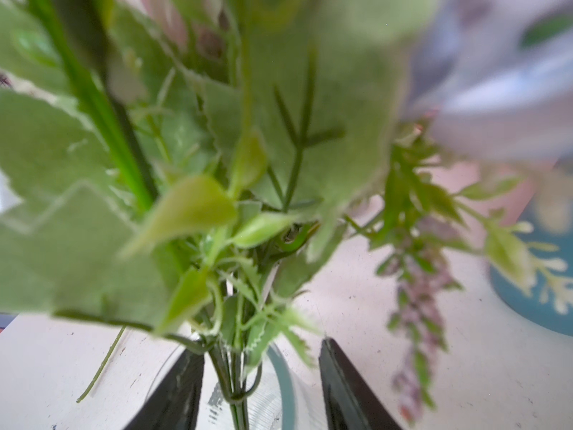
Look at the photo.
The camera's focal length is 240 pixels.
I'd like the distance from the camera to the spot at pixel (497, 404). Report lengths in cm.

22.5 cm

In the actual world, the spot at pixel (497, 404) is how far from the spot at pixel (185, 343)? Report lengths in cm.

28.3 cm

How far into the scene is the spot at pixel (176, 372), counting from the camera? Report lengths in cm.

6.4 cm

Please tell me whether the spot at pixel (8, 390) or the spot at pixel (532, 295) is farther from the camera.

the spot at pixel (8, 390)

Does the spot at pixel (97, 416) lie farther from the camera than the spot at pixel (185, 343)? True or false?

true

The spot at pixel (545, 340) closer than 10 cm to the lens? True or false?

false

